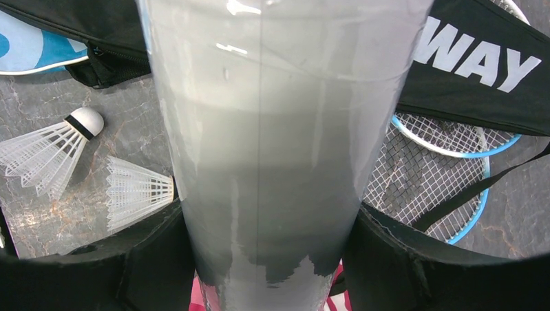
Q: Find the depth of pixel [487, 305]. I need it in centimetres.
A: 4.8
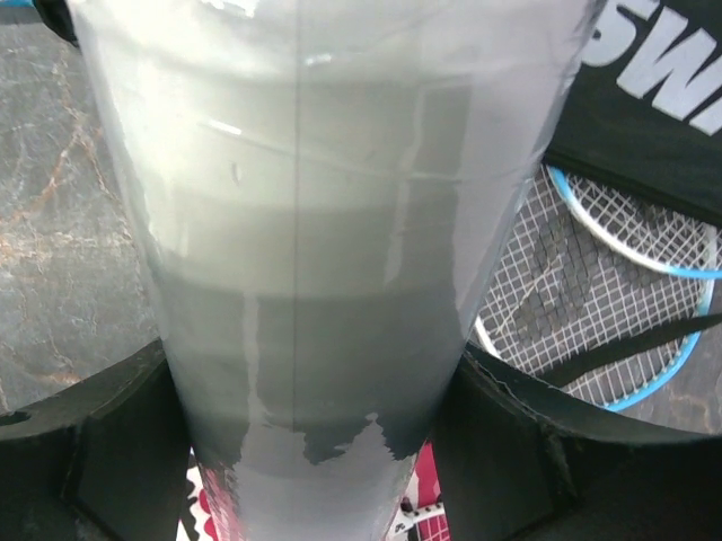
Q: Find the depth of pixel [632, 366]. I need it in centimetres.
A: 40.2
